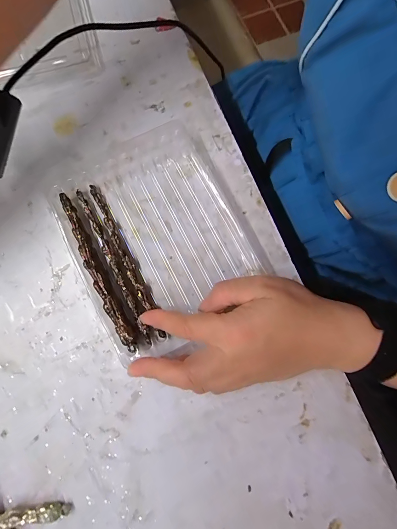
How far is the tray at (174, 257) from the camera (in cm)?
26.2
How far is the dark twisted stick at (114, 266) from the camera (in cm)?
25.3
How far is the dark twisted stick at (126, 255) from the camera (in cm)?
25.8
